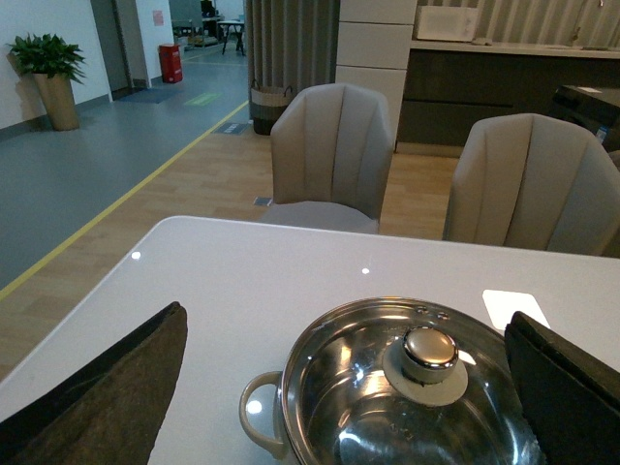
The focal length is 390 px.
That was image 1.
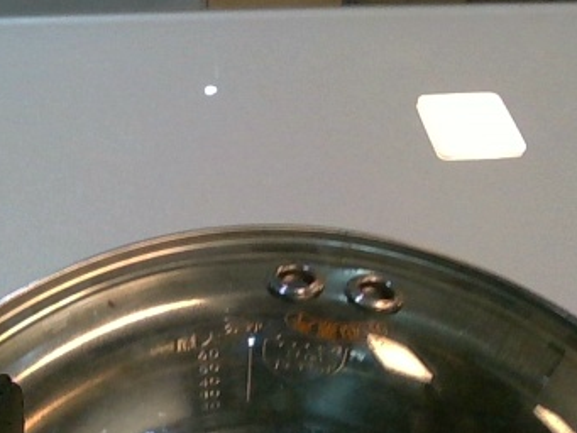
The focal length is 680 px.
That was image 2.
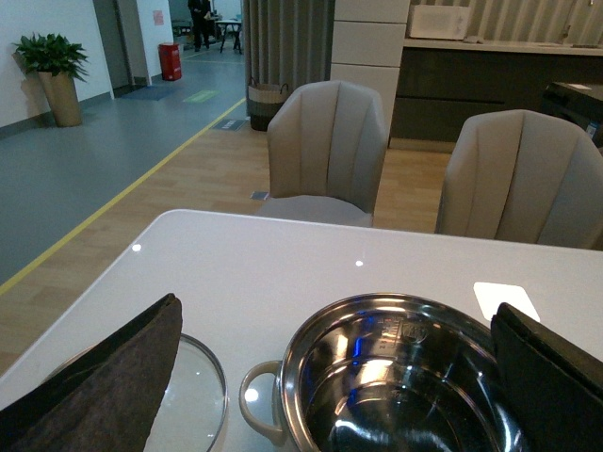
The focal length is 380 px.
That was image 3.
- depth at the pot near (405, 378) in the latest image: 42.5 cm
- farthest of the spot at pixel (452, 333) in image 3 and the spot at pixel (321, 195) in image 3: the spot at pixel (321, 195) in image 3
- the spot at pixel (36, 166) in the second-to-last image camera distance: 43.5 cm
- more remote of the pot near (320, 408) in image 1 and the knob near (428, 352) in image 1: the pot
